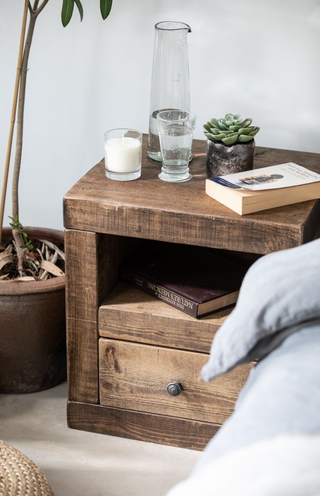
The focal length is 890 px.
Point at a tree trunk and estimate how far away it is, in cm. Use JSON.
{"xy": [20, 143], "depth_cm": 187.6}
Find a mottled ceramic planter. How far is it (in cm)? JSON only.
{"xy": [228, 158], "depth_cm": 165.8}
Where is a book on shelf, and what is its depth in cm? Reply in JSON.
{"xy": [186, 278], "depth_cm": 174.9}
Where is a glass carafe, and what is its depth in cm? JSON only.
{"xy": [167, 78], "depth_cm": 173.4}
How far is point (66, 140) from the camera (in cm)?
210.5
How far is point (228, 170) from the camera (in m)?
1.668
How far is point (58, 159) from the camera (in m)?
2.134
